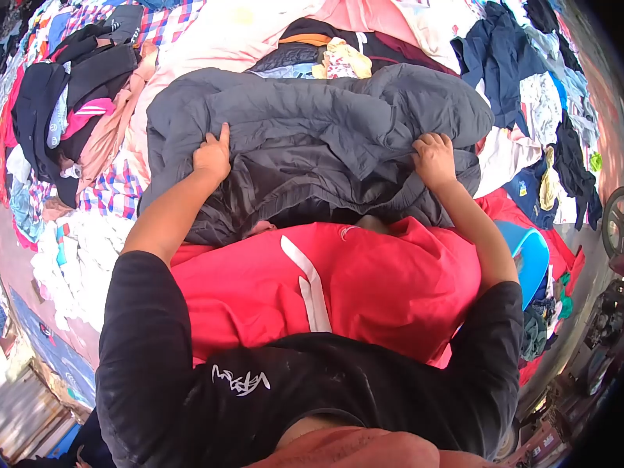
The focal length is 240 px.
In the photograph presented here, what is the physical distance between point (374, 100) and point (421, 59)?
0.796ft

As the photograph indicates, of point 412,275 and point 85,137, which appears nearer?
point 412,275

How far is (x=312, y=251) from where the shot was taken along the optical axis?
55.4 centimetres

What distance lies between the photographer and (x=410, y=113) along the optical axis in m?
0.516

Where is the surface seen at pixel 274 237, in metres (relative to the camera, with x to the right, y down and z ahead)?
(-0.084, 0.008, 0.540)

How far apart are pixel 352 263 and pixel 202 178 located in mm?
340

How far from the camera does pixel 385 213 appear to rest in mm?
552

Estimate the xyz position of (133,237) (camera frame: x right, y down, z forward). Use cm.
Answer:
(-25.6, 0.9, 27.6)

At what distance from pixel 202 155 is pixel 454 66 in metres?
0.703

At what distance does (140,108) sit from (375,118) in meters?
0.771

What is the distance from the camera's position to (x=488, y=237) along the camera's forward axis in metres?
0.349

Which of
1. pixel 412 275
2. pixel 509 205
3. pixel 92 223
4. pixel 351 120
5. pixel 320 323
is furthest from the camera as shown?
pixel 92 223

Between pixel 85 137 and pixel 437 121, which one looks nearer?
pixel 437 121

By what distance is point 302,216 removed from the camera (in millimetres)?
664

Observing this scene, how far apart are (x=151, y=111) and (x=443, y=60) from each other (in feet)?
2.688

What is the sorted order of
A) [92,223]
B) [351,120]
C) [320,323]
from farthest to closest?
[92,223] > [351,120] > [320,323]

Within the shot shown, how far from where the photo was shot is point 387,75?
1.563 feet

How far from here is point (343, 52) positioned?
0.542 meters

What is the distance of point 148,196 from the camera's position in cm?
42.6

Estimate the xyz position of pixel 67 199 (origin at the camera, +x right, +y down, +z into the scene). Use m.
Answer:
(-1.246, -0.158, 0.730)

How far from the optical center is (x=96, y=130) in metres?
0.564

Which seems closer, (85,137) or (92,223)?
(85,137)

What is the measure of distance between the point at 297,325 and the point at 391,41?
2.527 ft
